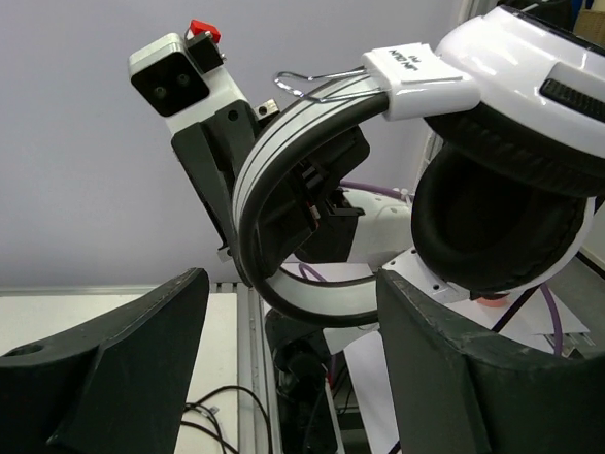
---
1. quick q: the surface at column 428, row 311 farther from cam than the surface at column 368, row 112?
No.
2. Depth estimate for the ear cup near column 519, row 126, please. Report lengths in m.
0.156 meters.
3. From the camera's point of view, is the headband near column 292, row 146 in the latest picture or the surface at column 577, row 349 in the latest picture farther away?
The surface at column 577, row 349 in the latest picture.
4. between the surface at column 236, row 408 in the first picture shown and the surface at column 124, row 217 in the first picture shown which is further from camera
The surface at column 124, row 217 in the first picture shown.
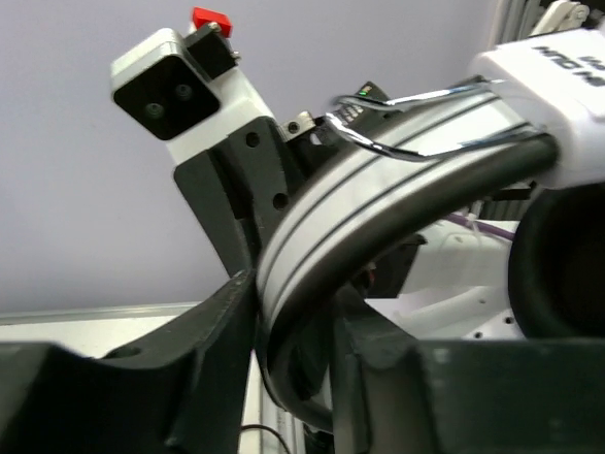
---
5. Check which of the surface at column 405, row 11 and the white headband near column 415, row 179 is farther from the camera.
The surface at column 405, row 11.
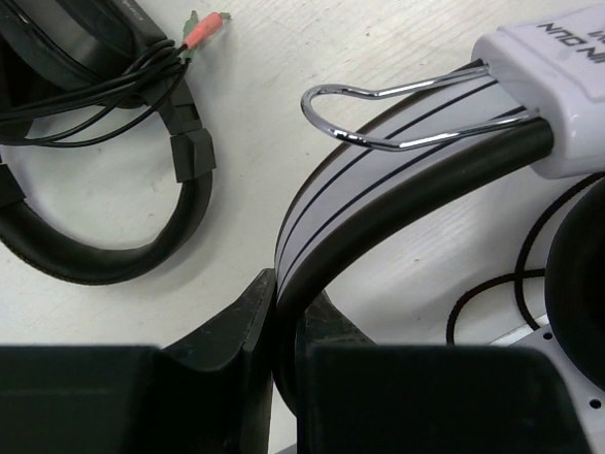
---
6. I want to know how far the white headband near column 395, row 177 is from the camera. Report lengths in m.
0.081 meters.
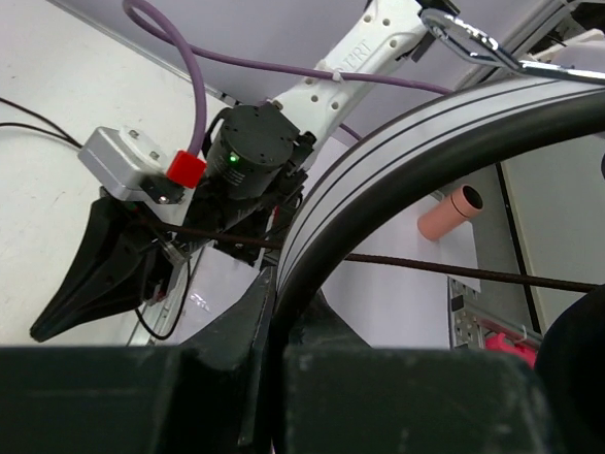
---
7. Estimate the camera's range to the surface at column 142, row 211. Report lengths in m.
0.281 meters.
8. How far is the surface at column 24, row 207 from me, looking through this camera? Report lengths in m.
0.492 meters.
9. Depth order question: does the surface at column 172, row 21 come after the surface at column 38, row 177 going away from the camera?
Yes.
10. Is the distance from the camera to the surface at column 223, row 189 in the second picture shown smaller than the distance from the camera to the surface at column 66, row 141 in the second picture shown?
Yes.
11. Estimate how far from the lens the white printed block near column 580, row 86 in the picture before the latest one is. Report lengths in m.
0.067 meters.
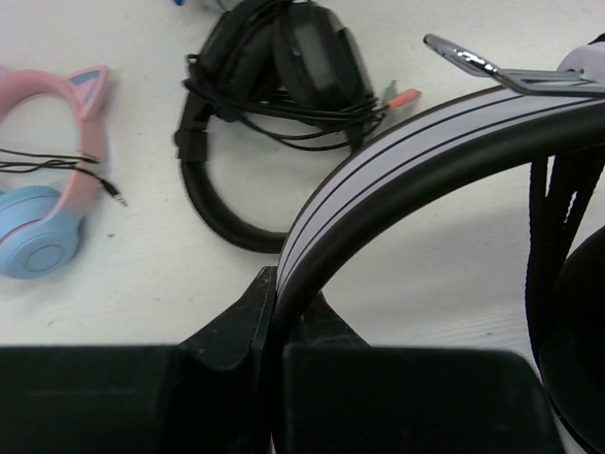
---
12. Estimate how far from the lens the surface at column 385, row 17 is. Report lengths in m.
0.316 meters.
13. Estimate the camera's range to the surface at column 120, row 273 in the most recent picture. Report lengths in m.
0.388 meters.
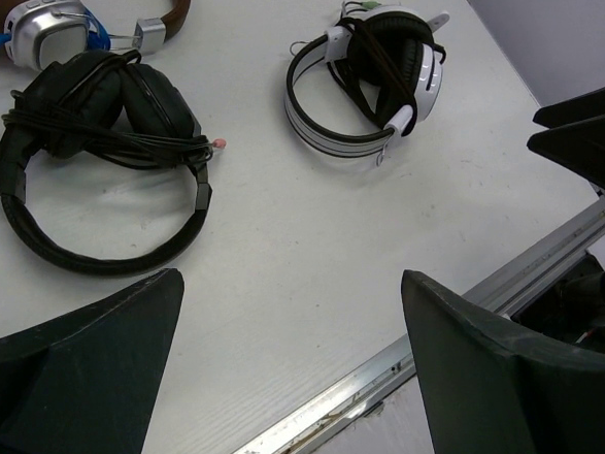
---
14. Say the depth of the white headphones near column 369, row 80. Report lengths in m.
0.506 meters.
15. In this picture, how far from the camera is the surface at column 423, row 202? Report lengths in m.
0.490 meters.
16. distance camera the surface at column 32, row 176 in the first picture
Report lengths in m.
0.649 meters.
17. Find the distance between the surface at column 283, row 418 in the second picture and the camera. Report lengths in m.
0.505 meters.
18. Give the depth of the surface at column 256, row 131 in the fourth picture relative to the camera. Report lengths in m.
0.307 meters.
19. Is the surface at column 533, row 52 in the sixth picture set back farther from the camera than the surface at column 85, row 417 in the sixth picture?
Yes.
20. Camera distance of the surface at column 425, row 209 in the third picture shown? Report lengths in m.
0.077 meters.
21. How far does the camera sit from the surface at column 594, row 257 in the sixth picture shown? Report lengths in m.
0.563 meters.
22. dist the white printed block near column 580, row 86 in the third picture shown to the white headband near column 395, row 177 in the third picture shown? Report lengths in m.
0.034 meters.
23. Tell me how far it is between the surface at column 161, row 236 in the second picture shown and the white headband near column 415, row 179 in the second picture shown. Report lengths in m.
0.630 meters.
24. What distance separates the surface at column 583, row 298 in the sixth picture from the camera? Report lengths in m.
0.472 meters.
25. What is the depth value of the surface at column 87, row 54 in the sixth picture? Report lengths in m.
0.311 meters.
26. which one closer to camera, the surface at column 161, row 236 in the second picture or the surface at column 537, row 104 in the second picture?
The surface at column 537, row 104 in the second picture.
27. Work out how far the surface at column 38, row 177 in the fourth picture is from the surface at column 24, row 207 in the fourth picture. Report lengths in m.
0.049 meters.
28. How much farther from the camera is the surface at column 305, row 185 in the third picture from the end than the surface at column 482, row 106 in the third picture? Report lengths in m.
0.696 meters.
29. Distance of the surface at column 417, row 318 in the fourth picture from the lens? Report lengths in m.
0.758 meters.
